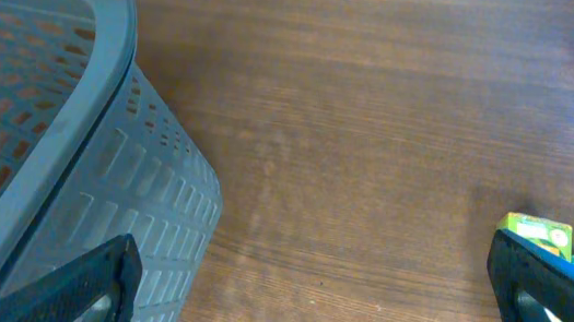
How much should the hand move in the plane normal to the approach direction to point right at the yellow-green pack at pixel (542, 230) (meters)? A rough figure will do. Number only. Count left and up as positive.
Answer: -0.21, -0.16
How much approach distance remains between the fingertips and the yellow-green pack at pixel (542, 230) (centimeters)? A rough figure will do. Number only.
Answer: 18
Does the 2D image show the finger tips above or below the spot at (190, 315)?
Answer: above
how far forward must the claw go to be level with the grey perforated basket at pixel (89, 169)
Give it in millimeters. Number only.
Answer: 75
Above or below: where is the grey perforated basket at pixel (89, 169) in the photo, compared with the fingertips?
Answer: above
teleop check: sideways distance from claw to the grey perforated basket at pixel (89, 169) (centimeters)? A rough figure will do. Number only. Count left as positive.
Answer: 11
